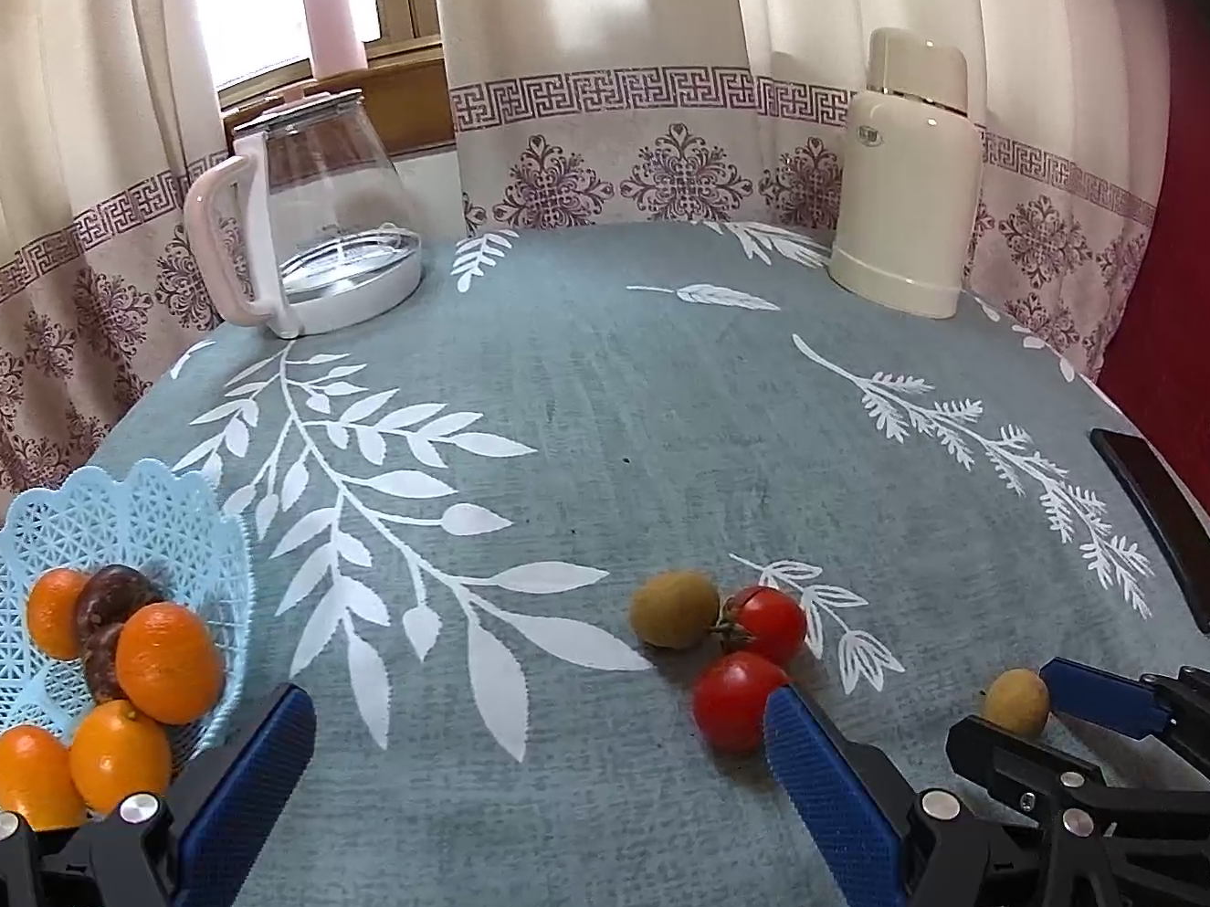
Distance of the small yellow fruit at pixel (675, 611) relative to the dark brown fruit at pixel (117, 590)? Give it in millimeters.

205 mm

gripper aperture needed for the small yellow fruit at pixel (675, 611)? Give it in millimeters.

29 mm

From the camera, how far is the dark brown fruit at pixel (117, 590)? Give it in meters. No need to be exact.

0.17 m

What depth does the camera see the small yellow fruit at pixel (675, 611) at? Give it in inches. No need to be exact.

7 in

